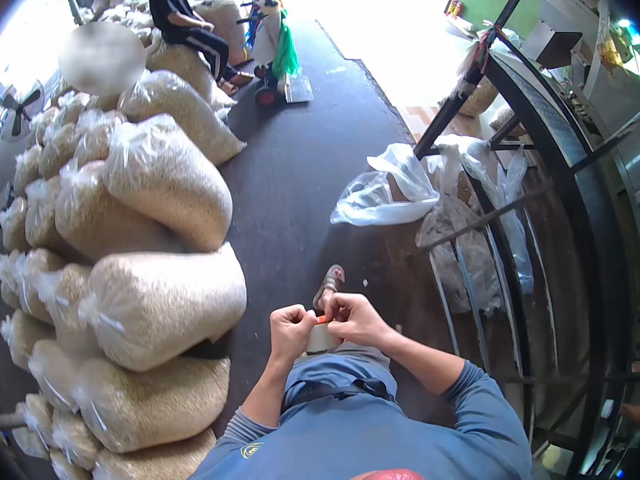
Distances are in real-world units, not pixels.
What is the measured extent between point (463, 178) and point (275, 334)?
6.963ft

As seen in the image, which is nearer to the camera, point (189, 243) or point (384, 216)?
point (189, 243)

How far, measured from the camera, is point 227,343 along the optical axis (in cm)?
142.9

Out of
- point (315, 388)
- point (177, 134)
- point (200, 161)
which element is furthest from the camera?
point (200, 161)

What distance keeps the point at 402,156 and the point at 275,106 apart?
46.00 inches

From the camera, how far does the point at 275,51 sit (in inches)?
56.40

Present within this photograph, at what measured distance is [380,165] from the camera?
71.22 inches

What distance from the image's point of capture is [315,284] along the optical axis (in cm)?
155.5

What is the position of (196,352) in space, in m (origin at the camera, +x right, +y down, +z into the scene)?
(-0.748, 0.679, 1.240)

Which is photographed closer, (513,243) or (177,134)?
(177,134)

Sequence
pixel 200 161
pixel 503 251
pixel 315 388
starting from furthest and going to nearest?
pixel 503 251 > pixel 200 161 > pixel 315 388

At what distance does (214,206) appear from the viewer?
1240 mm

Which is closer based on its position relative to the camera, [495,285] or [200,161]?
[200,161]

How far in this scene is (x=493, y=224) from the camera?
59.04 inches

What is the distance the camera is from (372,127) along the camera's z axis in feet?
6.317

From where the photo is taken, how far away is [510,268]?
1.460 meters

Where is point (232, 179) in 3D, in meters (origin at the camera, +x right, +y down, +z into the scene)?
(-0.642, -0.444, 1.704)

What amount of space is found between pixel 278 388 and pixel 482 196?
1840mm

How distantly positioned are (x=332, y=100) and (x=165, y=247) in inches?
72.72

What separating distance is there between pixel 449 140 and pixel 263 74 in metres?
1.799

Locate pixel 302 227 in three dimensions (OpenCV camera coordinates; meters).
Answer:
(-0.116, -0.081, 1.630)

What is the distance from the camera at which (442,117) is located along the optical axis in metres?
1.181

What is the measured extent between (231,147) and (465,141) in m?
1.830
